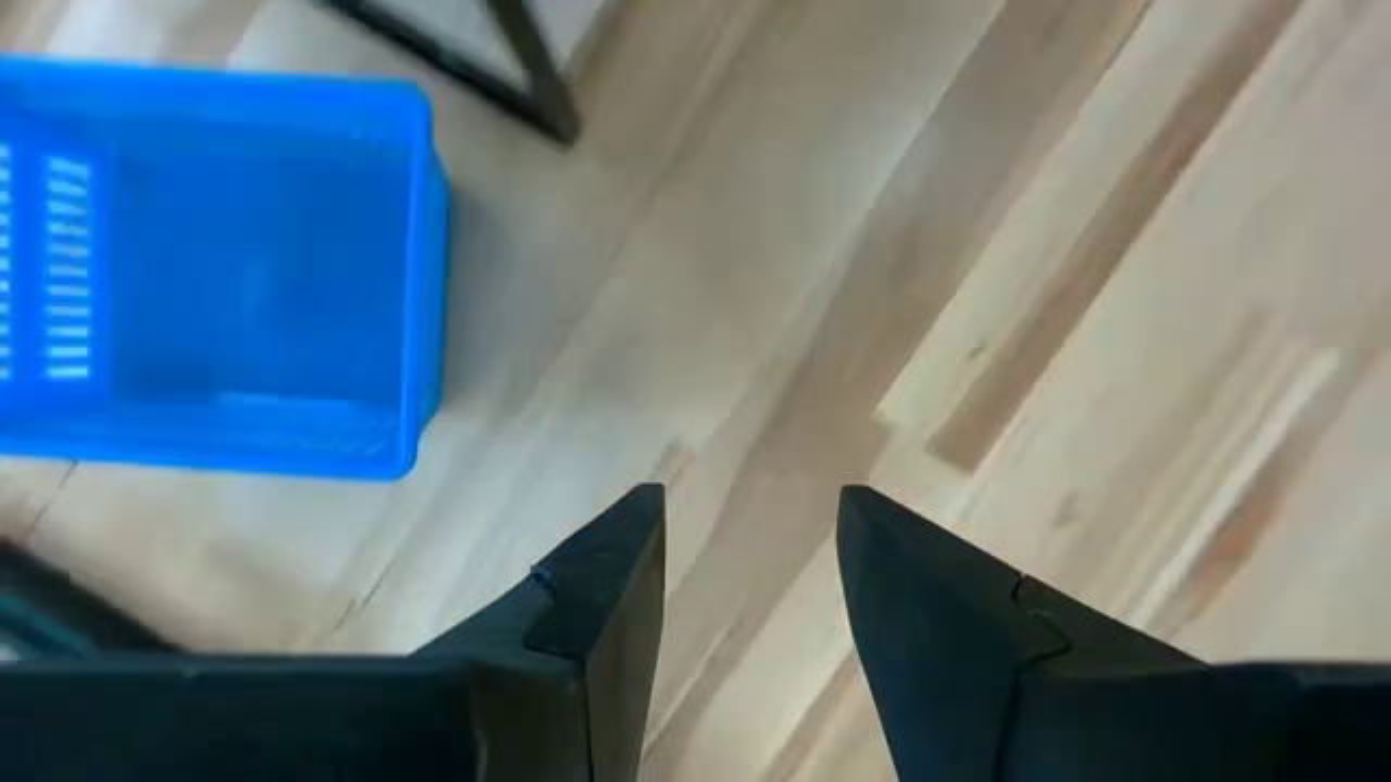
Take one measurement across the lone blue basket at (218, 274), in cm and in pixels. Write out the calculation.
Actual size ≈ 11.5 cm
Edge pixels: (205, 468), (231, 71)
Size in the image = √((231 − 205)² + (468 − 71)²) = 398 px
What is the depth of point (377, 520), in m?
0.275
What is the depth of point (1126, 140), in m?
0.257
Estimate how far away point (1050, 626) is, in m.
0.063
